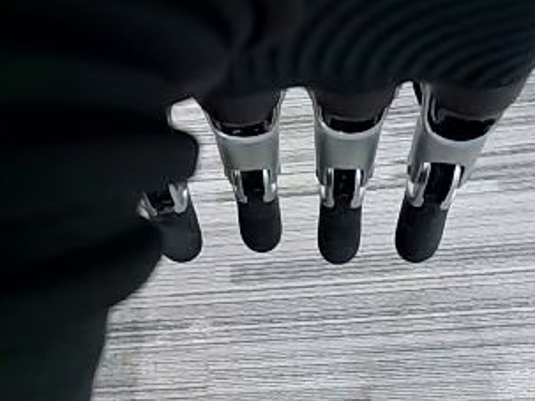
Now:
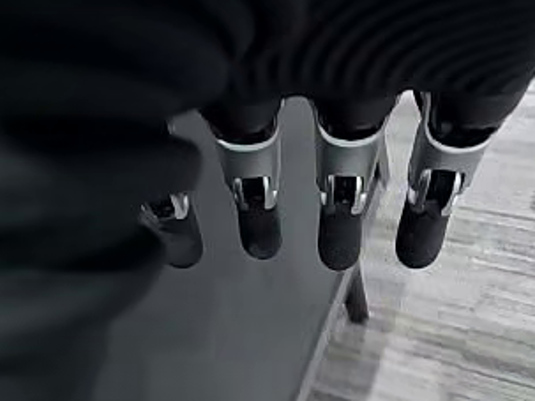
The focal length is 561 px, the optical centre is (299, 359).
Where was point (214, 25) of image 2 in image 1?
on the gripper
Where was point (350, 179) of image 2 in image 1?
on the gripper
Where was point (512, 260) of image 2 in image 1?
[227, 332]
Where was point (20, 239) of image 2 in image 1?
on the gripper
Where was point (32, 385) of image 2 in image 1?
on the gripper
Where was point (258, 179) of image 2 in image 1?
on the gripper
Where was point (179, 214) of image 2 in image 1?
on the gripper
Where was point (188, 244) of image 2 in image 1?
on the gripper
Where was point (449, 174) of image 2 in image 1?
on the gripper
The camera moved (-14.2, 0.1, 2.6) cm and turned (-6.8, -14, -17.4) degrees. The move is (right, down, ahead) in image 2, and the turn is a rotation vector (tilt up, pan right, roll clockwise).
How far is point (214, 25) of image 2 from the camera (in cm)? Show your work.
In image 1: it moves with the camera, so can't triangulate
Depth by eye ≈ 6.0 cm
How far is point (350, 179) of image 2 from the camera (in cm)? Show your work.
In image 1: it moves with the camera, so can't triangulate
Depth by eye ≈ 15.0 cm
